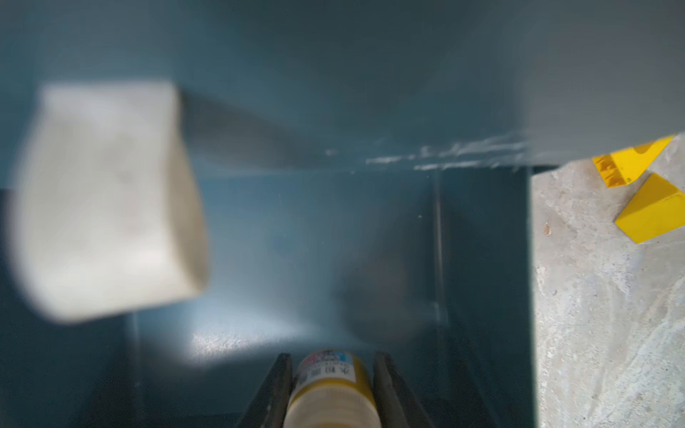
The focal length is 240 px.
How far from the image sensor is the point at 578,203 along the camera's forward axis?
8.67 inches

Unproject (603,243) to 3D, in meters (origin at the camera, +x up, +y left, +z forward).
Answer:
(-0.016, -0.249, 0.220)

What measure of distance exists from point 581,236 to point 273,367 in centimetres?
28.6

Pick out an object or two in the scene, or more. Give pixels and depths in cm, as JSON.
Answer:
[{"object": "yellowish can", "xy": [330, 389], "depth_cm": 6.7}]

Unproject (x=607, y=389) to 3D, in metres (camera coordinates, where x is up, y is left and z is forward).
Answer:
(-0.139, -0.249, 0.217)

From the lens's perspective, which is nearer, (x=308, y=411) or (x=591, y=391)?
(x=308, y=411)

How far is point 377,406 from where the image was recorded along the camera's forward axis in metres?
0.082

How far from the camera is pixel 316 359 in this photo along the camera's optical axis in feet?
0.270

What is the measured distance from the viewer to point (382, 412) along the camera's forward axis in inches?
2.97

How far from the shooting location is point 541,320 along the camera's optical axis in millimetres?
218

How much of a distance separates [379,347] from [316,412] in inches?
4.44

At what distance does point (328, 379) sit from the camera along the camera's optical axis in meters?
0.071

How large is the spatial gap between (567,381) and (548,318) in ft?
0.181

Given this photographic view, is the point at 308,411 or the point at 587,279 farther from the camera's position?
the point at 587,279

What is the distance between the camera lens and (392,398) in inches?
2.72

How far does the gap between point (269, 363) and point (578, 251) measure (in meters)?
0.281

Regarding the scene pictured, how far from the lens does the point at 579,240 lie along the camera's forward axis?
22.0cm
